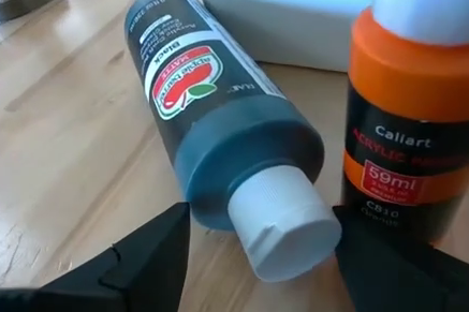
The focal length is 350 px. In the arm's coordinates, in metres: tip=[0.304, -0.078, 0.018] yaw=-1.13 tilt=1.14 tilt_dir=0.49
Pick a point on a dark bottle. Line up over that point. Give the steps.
Dark bottle: pixel (205, 101)
Spot straight below the gripper: (261, 218)
Offset right in the image ≈ -0.014 m
Offset up in the image ≈ 0.023 m
Image right, in the arm's axes = (cos(yaw), sin(yaw)) = (cos(-1.13), sin(-1.13)) = (0.427, -0.904)
Image up, in the arm's axes = (-sin(yaw), cos(yaw)) = (0.904, 0.427)
Move = offset right × image right + offset up × image up = -0.014 × (0.427, -0.904) + 0.023 × (0.904, 0.427) = (0.015, 0.022) m
New position = tip + move = (0.304, -0.078) + (0.015, 0.022) = (0.319, -0.056) m
Distance to move = √(0.015² + 0.022²) = 0.027 m
Already lined up (within 0.02 m)? 0.027 ≥ 0.02, so no
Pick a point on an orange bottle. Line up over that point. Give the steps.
Orange bottle: pixel (430, 122)
Spot straight below the gripper: (261, 218)
Offset right in the image ≈ 0.034 m
Offset up in the image ≈ -0.012 m, ignoring height (the point only appears above the landing spot because of the viewpoint)
Image right, in the arm's axes = (cos(yaw), sin(yaw)) = (cos(-1.13), sin(-1.13)) = (0.427, -0.904)
Image up, in the arm's axes = (-sin(yaw), cos(yaw)) = (0.904, 0.427)
Move = offset right × image right + offset up × image up = 0.034 × (0.427, -0.904) + (-0.012) × (0.904, 0.427) = (0.004, -0.036) m
New position = tip + move = (0.304, -0.078) + (0.004, -0.036) = (0.308, -0.114) m
Distance to move = √(0.004² + (-0.036)²) = 0.036 m
Already lined up (within 0.02 m)? 0.036 ≥ 0.02, so no
